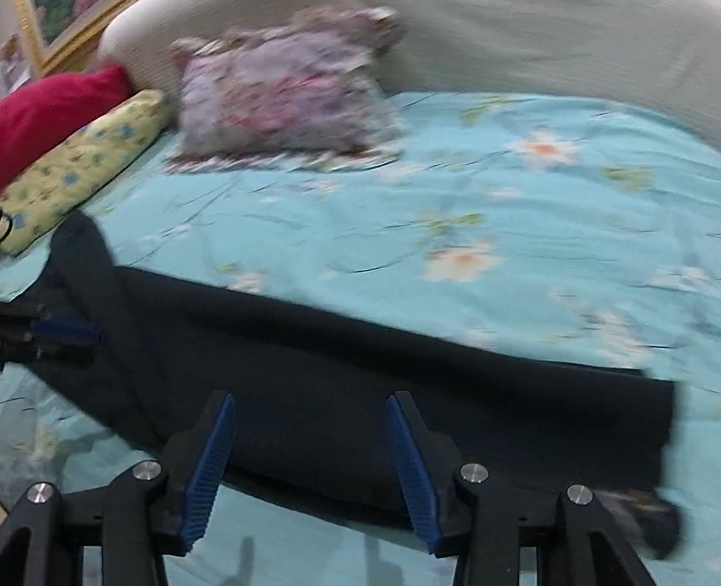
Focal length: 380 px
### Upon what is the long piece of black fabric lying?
The black fabric is lying on a light blue cover with a floral pattern.

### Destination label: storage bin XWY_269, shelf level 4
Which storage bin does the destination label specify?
The destination label specifies storage bin XWY_269.

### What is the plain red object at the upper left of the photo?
A red cushion

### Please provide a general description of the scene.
A long piece of black cloth lies across a light blue floral cover, with several cushions and a pale backrest behind it. Dark gripper fingers with blue pads are visible at the bottom of the photo, and another dark device reaches in from the left. Part of a gold-coloured frame appears in the upper left corner.

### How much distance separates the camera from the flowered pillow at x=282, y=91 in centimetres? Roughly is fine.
49

